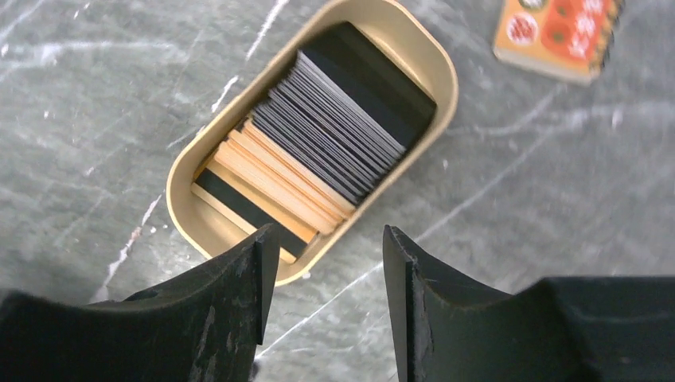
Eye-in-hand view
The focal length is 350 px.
Input: what is distance of the spot at pixel x=87, y=189 to the camera
Output: 0.238 meters
Input: In this picture, how far from the camera is the spot at pixel x=61, y=209?
Output: 0.237 meters
Input: Can you tell if the spot at pixel x=368, y=134 is closer to the camera than the spot at pixel x=472, y=36? True or false?
Output: true
Input: Tell me whether the spot at pixel x=372, y=259 is closer to the camera than the spot at pixel x=405, y=325. True or false?
Output: false
Input: depth of the spot at pixel x=103, y=114
Output: 0.237 meters
Input: The spot at pixel x=472, y=36 and the spot at pixel x=61, y=209: distance?
Output: 0.319 meters
